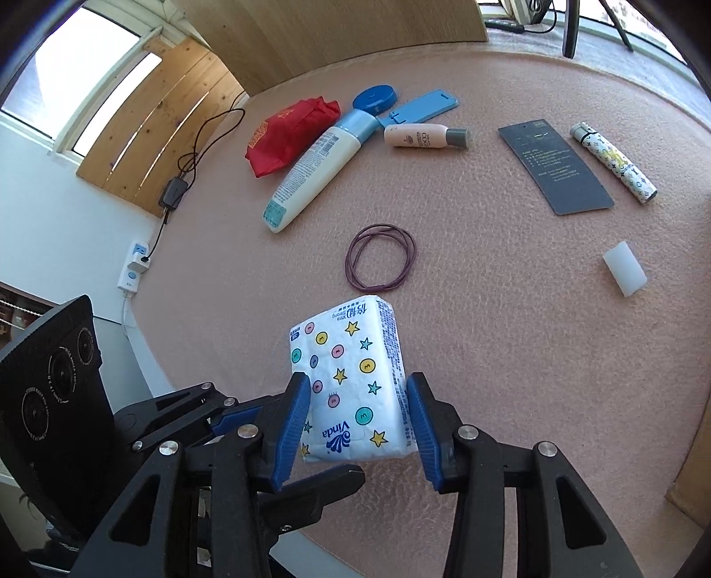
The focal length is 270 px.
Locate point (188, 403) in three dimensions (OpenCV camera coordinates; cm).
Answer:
(-10.0, 5.6, 13.4)

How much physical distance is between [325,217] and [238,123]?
437mm

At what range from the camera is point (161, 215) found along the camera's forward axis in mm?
506

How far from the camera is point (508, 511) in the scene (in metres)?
0.105

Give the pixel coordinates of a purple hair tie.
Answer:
(381, 256)

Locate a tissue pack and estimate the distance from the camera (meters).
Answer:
(351, 383), 0.114 meters

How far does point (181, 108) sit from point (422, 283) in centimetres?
72.4

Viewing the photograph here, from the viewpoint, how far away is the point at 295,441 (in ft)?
0.284

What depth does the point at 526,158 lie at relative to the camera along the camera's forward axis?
0.150m

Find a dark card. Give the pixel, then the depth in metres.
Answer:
[556,167], 0.137 metres

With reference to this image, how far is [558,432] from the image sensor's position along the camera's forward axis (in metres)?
0.107

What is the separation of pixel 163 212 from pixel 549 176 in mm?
657

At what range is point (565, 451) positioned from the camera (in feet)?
0.331

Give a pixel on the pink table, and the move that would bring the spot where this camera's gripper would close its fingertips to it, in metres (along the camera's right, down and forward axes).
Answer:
[511,334], offset (0.085, -0.022, 0.006)

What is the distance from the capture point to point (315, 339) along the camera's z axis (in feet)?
0.432

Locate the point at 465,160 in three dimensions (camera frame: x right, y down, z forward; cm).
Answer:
(8.3, -11.3, 17.6)

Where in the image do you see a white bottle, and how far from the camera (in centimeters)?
[311,178], 22.0 centimeters

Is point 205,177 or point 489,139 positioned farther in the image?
point 205,177

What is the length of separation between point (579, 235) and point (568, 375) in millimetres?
86

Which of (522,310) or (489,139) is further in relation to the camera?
(489,139)

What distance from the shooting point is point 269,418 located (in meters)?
0.086
